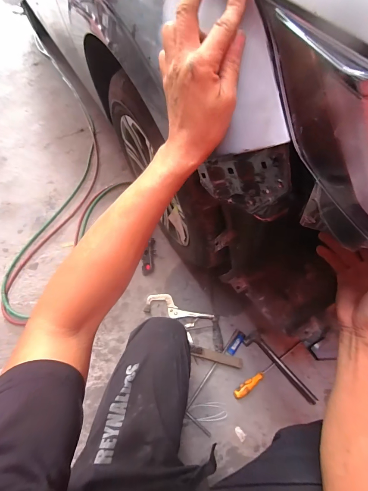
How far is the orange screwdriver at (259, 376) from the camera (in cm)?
77.6
